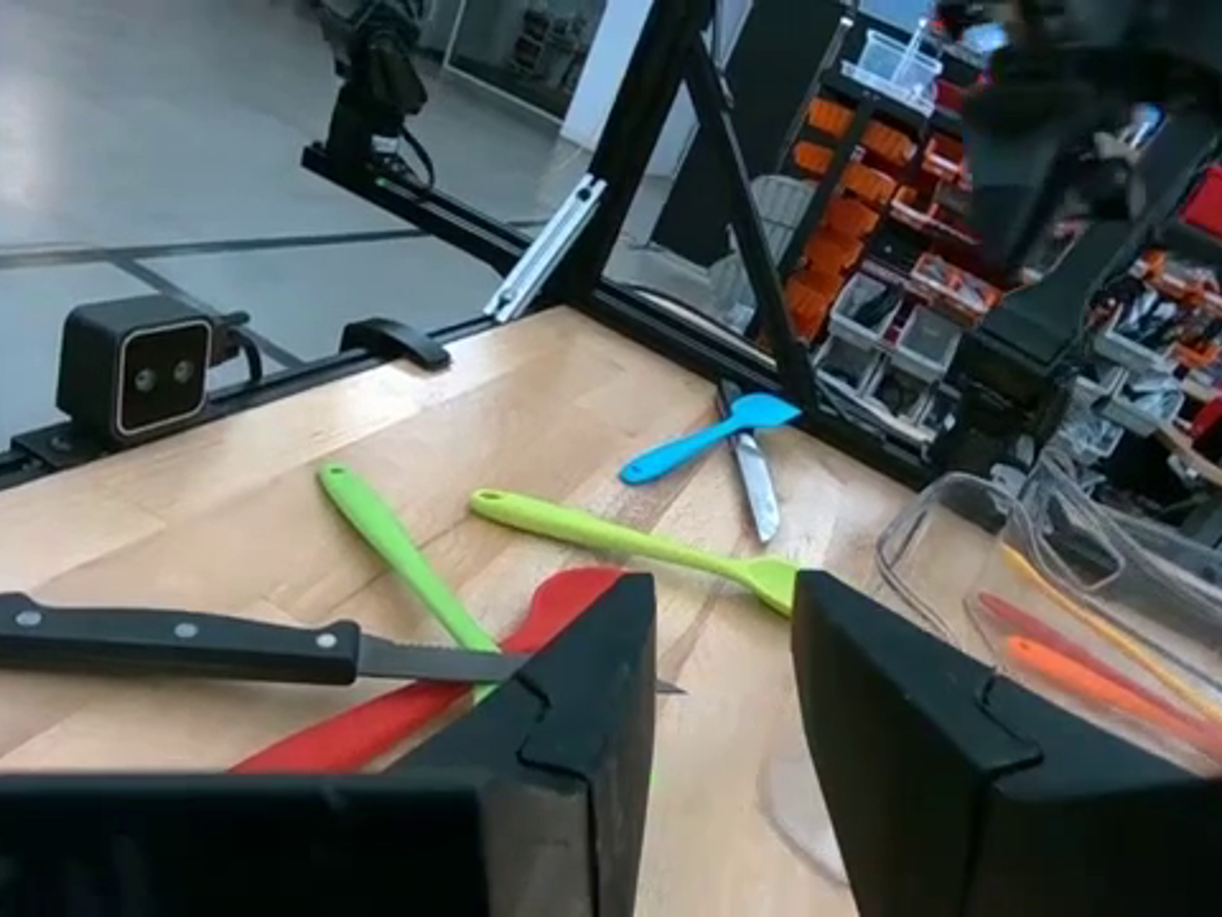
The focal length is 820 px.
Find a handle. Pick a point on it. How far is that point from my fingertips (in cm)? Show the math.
Where the fingertips would meet: at (719, 602), depth ≈ 10.9 cm
Handle: at (16, 635), depth ≈ 22.0 cm
Forward = object depth - fingertip depth = 22.0 - 10.9 = 11.1 cm
Right of the fingertips ≈ -18.0 cm
Down from the fingertips ≈ 2.8 cm
Straight-line distance = √(forward² + right² + down²) = √(11.1² + (-18.0)² + 2.8²) = 21.3 cm
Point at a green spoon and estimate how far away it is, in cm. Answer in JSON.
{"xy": [765, 574], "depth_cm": 41.7}
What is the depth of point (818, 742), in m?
0.09
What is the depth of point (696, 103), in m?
0.63
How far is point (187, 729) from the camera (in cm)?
23.1
